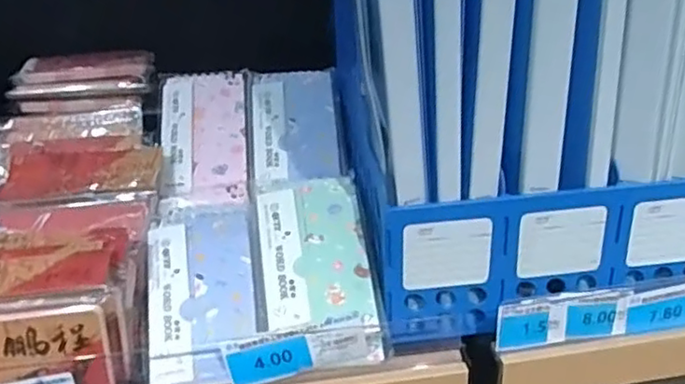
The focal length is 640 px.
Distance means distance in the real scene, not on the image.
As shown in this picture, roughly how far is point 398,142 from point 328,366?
16.1cm

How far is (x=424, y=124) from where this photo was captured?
42.2 centimetres

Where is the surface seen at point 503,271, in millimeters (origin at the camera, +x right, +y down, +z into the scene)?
(115, 57, 462)

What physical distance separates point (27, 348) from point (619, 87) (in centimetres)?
42.0

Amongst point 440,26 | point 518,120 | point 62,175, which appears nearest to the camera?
point 440,26

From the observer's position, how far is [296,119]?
1.927ft

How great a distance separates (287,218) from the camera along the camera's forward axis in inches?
19.04

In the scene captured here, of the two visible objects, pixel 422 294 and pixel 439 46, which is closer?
pixel 439 46

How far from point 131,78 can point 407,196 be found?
0.337 metres

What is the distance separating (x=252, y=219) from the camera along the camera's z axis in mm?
500

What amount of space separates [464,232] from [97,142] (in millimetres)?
328

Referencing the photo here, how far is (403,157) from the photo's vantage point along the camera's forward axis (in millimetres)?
430

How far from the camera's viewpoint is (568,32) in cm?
41.1

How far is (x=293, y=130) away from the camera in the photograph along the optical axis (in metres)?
0.581

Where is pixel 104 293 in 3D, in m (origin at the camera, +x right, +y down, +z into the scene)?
(-0.154, 0.066, 0.417)

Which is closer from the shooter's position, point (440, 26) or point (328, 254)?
point (440, 26)

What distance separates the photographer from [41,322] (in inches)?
16.06

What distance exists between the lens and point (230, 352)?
43.0 cm

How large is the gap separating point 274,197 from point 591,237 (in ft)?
0.765

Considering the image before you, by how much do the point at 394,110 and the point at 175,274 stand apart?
0.200m

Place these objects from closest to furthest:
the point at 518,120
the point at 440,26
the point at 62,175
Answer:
the point at 440,26 < the point at 518,120 < the point at 62,175

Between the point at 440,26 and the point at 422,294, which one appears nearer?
the point at 440,26

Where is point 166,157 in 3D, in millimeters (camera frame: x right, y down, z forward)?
(-158, -31, 577)
